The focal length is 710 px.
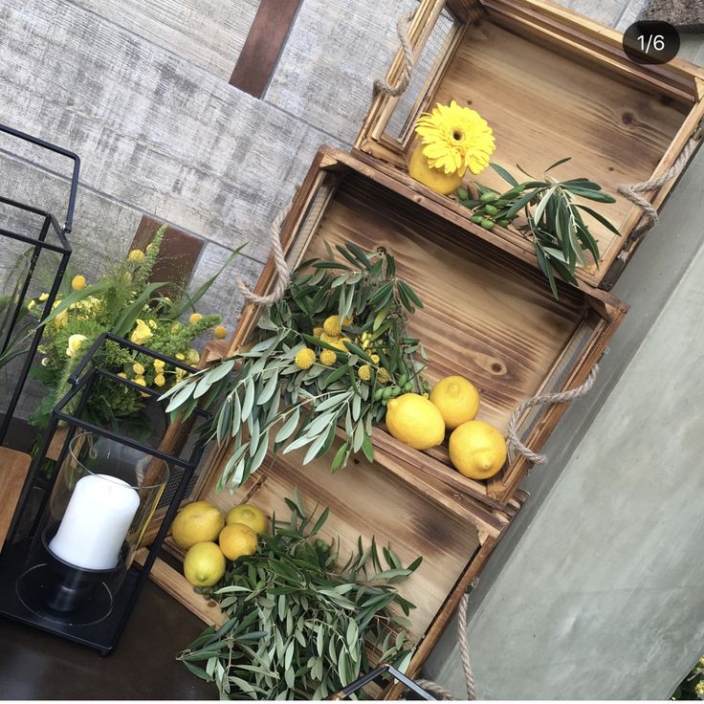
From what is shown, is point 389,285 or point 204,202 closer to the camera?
point 389,285

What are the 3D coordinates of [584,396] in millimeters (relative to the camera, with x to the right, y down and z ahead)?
(438, 84, 1344)

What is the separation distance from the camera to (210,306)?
66.4 inches

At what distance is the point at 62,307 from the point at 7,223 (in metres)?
0.51

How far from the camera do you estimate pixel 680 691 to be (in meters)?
1.74

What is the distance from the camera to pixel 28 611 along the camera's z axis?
1114 mm

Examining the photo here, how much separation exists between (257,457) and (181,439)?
232mm

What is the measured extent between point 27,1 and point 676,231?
4.44 feet

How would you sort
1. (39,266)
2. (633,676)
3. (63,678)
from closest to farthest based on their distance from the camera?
(63,678), (633,676), (39,266)

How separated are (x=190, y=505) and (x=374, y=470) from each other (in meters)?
0.39

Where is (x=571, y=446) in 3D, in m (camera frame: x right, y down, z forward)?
(0.39, 0.17, 1.28)

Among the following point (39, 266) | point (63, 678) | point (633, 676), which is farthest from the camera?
point (39, 266)

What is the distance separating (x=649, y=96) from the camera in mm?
1256

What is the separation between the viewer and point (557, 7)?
1.18 m

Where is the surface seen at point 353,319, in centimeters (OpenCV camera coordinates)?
(0, -6, 134)

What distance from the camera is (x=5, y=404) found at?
1658mm

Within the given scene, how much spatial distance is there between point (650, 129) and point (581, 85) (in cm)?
15

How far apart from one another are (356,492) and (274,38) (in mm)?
978

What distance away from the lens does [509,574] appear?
128 centimetres

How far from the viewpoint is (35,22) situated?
1483 mm

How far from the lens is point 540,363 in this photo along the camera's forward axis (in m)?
1.34

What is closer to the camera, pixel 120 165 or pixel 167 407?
pixel 167 407

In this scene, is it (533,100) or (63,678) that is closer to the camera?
(63,678)
